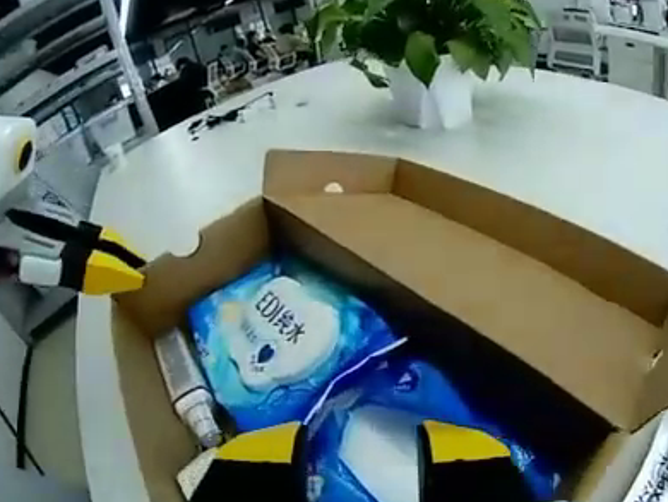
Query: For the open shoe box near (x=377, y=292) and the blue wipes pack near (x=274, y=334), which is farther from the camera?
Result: blue wipes pack
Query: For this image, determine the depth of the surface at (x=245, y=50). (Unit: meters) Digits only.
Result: 5.579
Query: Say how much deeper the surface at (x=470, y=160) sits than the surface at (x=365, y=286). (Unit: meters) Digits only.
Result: 0.242
